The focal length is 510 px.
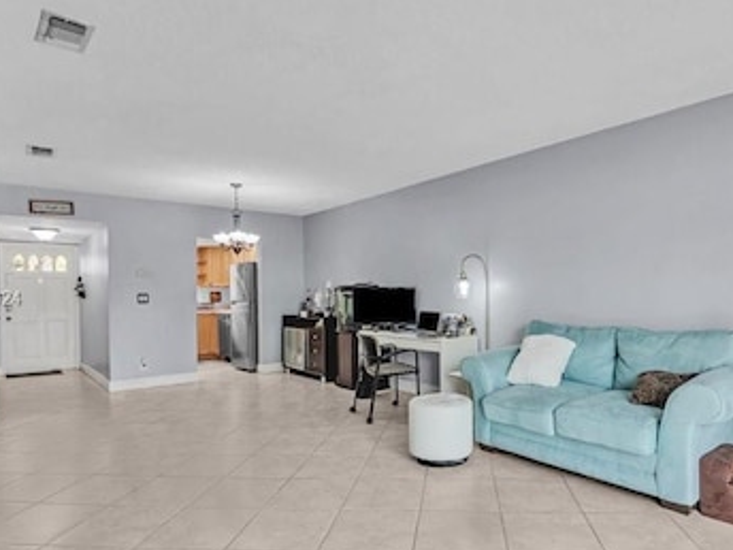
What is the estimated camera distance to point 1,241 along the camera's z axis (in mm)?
8120

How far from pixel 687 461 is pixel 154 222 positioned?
664cm

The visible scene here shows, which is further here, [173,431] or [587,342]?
[173,431]

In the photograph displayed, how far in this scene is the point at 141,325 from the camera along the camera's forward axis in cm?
693

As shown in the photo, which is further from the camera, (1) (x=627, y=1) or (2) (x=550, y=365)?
(2) (x=550, y=365)

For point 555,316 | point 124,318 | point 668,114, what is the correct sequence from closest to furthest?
1. point 668,114
2. point 555,316
3. point 124,318

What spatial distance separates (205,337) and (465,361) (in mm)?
6697

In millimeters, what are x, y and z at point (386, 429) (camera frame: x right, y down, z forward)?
(218, 1380, 4445)

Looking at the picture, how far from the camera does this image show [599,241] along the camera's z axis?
156 inches

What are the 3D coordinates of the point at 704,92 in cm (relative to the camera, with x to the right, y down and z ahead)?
(221, -118, 308)

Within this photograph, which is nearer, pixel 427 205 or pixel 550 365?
pixel 550 365

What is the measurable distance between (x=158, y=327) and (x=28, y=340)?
2481 millimetres

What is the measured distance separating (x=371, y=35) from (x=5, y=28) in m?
1.73

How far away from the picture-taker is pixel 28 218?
21.2 feet

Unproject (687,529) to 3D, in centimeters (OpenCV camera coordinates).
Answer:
(165, 130, 233)

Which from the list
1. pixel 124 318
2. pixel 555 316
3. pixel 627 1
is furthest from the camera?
pixel 124 318

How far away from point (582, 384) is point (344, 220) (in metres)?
4.43

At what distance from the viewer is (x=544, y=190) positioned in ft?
14.6

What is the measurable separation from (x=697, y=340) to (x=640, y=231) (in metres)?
0.97

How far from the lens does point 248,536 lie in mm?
2577

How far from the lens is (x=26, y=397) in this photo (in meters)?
6.39

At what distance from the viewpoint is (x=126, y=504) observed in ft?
10.1

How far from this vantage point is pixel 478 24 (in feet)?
7.95
